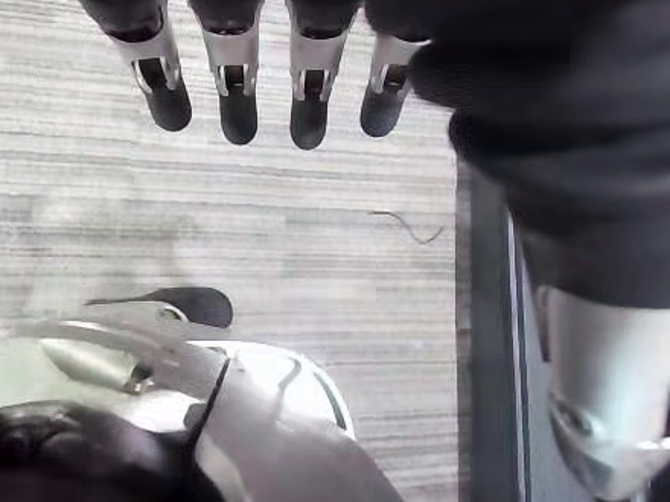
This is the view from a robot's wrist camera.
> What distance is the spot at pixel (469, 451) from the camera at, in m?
The camera sees the spot at pixel (469, 451) at a depth of 0.684 meters.
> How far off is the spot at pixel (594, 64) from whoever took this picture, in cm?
In camera coordinates, the spot at pixel (594, 64) has a depth of 5.5 centimeters.
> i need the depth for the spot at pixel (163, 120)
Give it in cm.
The spot at pixel (163, 120) is at a depth of 16.0 centimeters.
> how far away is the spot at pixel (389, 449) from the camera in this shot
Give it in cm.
The distance between the lens and the spot at pixel (389, 449) is 64.8 centimeters.
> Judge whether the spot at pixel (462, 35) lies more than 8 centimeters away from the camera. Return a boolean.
False
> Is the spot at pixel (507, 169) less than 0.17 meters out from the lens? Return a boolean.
True
